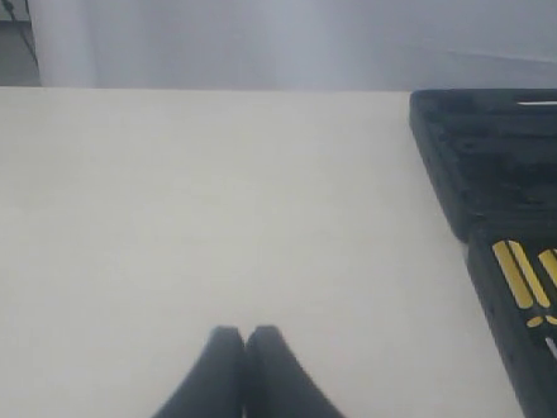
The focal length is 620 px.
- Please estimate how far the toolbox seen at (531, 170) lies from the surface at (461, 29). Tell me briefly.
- Best guess: 30.3 cm.
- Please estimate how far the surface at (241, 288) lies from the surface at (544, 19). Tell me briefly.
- Best guess: 52.1 cm.
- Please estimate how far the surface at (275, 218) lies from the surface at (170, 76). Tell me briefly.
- Best guess: 39.4 cm.
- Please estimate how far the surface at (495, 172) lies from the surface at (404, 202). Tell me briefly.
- Best guess: 7.0 cm.
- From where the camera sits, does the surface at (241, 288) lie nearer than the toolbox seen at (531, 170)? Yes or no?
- yes
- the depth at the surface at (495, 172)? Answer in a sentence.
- It's roughly 48.5 cm from the lens.
